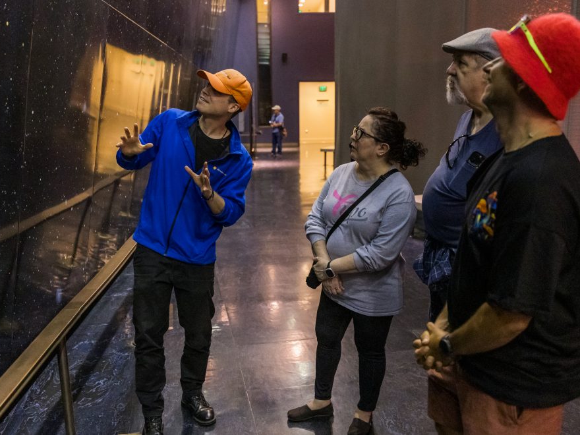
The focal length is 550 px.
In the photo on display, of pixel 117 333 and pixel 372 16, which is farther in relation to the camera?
pixel 372 16

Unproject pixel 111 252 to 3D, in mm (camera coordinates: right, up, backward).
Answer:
(-1512, -298, -4639)

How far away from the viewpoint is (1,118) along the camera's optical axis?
2056 mm

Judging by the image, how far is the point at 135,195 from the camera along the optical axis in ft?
19.9

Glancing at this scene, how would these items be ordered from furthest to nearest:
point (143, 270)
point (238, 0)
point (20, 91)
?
1. point (238, 0)
2. point (143, 270)
3. point (20, 91)

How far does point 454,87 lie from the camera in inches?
91.1

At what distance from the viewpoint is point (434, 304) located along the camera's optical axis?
2.43 metres

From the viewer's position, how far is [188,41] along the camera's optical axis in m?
8.40

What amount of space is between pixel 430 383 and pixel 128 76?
371 cm

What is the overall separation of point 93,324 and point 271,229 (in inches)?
160

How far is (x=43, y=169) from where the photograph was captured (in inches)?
103

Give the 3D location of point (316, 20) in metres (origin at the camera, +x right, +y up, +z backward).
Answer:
(1.28, 9.48, -26.69)

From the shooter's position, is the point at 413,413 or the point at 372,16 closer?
the point at 413,413

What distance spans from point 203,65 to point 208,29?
717 millimetres

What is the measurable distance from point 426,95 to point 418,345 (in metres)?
6.61

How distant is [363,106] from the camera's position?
9492mm

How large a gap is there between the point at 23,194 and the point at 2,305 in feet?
1.58

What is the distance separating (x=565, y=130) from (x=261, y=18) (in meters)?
23.0

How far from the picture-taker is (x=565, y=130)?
5.72 meters

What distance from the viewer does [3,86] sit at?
205 centimetres

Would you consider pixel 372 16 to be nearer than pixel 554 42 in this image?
No

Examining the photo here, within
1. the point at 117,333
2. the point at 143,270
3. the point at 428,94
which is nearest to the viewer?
the point at 143,270

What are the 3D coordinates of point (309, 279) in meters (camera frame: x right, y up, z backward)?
(0.10, -0.32, -2.89)
